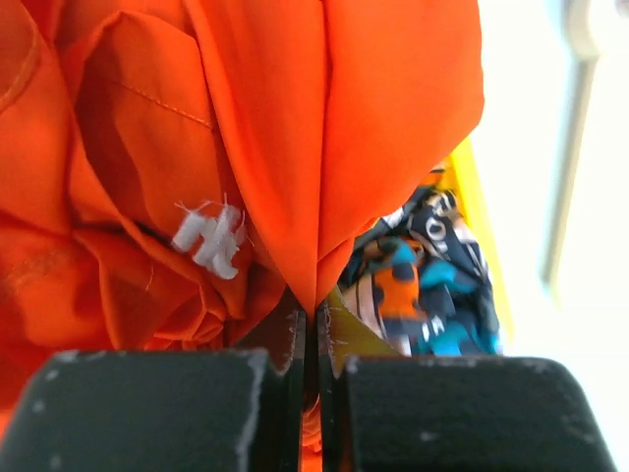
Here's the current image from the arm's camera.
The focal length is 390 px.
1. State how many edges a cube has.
12 edges
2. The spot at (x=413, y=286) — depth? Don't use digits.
one hundred eighty-eight millimetres
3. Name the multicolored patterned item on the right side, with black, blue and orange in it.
Crumpled printed fabric
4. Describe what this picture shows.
A dark two-fingered gripper is pinching bright orange fabric, with a crumpled multicolored printed cloth beside a yellow edge and a blurry white background behind it.
